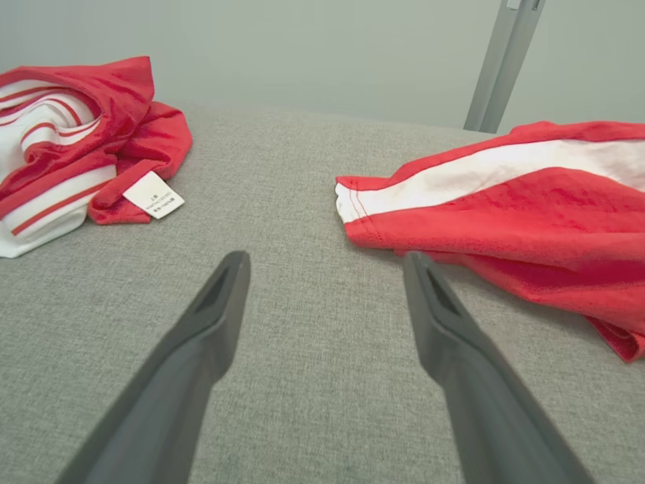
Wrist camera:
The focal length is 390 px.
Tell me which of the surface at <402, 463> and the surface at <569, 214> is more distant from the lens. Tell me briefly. The surface at <569, 214> is farther.
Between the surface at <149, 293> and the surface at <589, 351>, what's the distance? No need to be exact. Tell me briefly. I'd say 23 cm.
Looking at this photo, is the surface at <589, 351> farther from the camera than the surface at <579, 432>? yes
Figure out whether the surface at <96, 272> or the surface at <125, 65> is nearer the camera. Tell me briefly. The surface at <96, 272> is closer.
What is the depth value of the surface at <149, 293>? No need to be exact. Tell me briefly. Around 20 cm.
